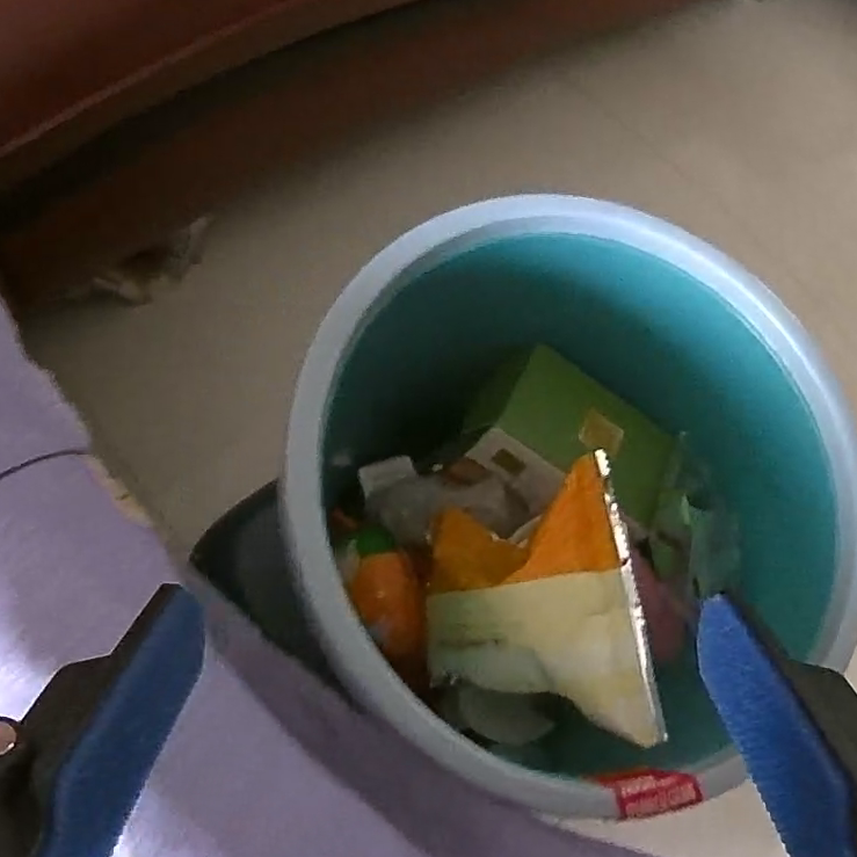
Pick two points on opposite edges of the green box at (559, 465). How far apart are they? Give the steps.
True span ≈ 6.9 cm
Edges: (531, 506), (611, 393)
Span in pixels = √((611 - 531)² + (506 - 393)²) = 138 px
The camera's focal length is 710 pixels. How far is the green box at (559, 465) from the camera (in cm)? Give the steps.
Depth = focal length · true span / span in pixels = 710 · 6.9 / 138 = 35.5 cm
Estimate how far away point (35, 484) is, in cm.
15.2
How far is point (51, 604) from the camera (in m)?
0.129
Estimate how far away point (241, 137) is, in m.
0.541
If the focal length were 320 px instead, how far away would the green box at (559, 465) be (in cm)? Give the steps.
Depth = focal length · true span / span in pixels = 320 · 6.9 / 138 = 16.0 cm
